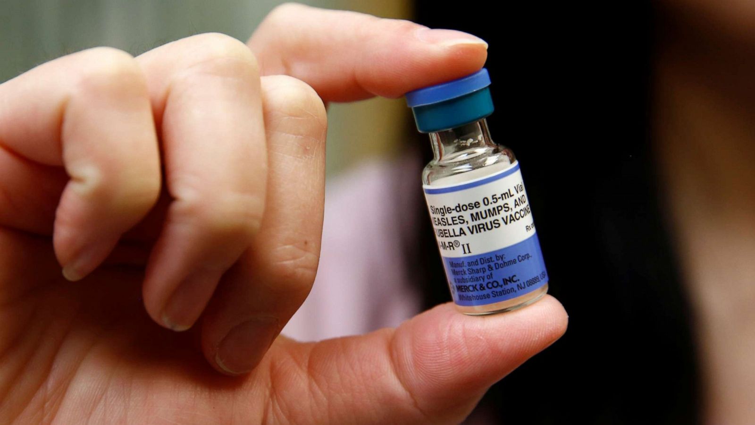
Does the width of the glass vial at [476, 200] exceed 1.3 inches? Yes or no?
No.

Give me the depth of the white label. Measure in inches.
About 5.0 inches from the camera.

Before I go further, how long is the blue vial cap? Measure in inches.
It comes to about 0.5 inches.

What is the true length of the glass vial at [476, 200], not its size in pixels? Measure in inches.
It measures roughly 1.6 inches.

I'd like the distance from the camera to the blue vial cap. Measure in inches.
That's 5.0 inches.

